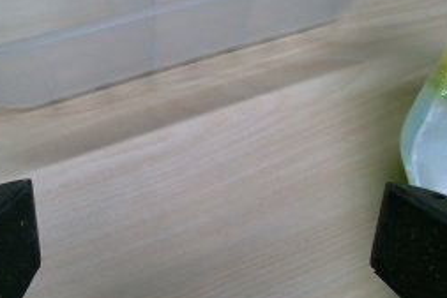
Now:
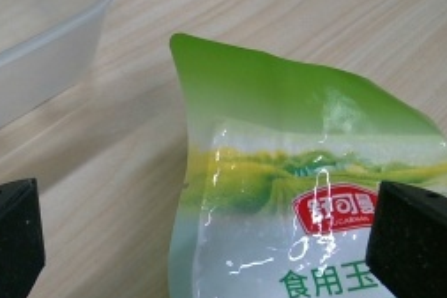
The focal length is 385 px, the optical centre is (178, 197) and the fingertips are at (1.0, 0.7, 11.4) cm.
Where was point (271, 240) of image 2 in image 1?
out of view
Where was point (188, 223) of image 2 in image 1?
[425, 101]
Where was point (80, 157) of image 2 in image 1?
[323, 69]
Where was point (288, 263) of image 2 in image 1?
out of view
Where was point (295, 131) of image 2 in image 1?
out of view
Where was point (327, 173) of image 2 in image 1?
out of view
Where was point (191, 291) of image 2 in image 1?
[411, 154]
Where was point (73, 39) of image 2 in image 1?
out of view
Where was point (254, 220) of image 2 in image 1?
out of view
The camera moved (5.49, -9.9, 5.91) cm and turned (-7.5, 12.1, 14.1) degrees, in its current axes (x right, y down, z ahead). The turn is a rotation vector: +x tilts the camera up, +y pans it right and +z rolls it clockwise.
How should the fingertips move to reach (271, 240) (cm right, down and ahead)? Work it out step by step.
Same point in image 1: out of view, so can't triangulate
Estimated depth ≈ 14.5 cm
Right of the camera = (x − centre x) × depth / focal length = (271 − 178) × 14.5 / 385 = 3.5 cm
Down from the camera = (y − centre y) × depth / focal length = (240 − 197) × 14.5 / 385 = 1.6 cm
Offset = (right, down, depth) − fingertips = (3.5, 1.6, 14.5) − (1.0, 0.7, 11.4) = (2.5, 0.9, 3.1) cm
Between the fingers? no
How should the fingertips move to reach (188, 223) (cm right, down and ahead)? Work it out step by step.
Same point in image 1: (425, 101)
Lens distortion: small
Corrected for the turn = (425, 101) rotated by (7.5, -12.1, -14.1) degrees = (298, 12)
Disparity in y = 12 − 223 = -211 px
Pixels from centre = 12 − 197 = -185 px
Depth = (focal length × move down − pixels from centre × move ahead) / disparity = (385 × (-9.9) − (-185) × 5.91) / (-211) = (-3811.5 − (-1093.35)) / (-211) = -2718.15 / (-211) = 12.9 cm
Right of the camera = (x − centre x) × depth / focal length = (188 − 178) × 12.9 / 385 = 0.3 cm
Down from the camera = (y − centre y) × depth / focal length = (223 − 197) × 12.9 / 385 = 0.9 cm
Offset = (right, down, depth) − fingertips = (0.3, 0.9, 12.9) − (1.0, 0.7, 11.4) = (-0.7, 0.2, 1.5) cm
Between the fingers? maybe
